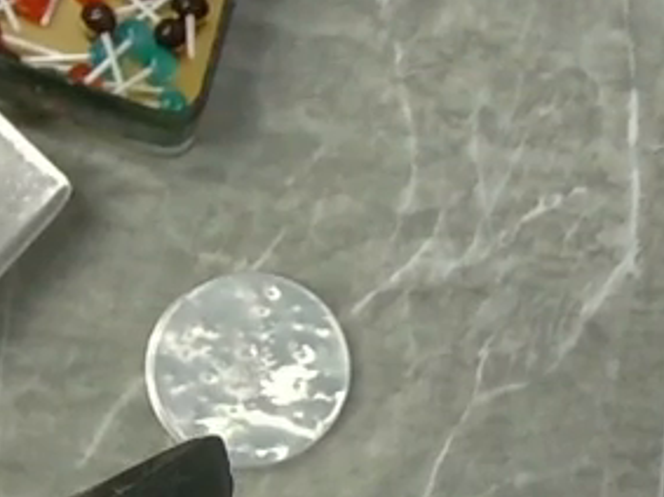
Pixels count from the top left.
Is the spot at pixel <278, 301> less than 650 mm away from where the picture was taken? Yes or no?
yes

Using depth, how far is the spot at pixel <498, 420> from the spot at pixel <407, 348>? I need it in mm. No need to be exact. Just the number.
57

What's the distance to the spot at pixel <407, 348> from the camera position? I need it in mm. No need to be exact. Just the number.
435

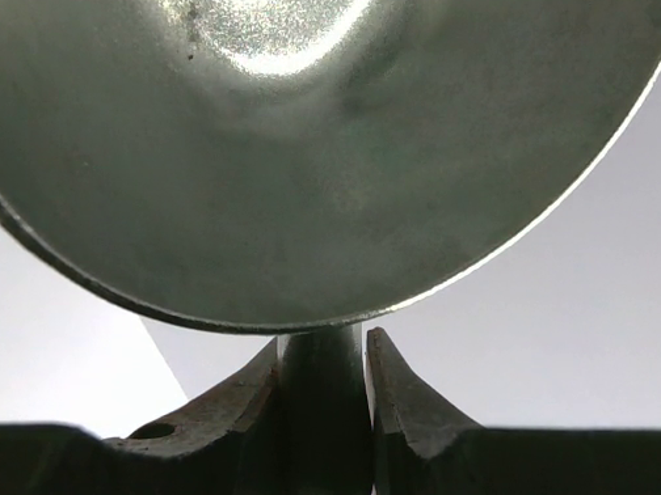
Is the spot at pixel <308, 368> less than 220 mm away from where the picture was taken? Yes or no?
yes

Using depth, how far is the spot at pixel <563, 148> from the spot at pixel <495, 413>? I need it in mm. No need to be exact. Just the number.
586

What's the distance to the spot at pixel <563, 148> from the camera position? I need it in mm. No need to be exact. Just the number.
106

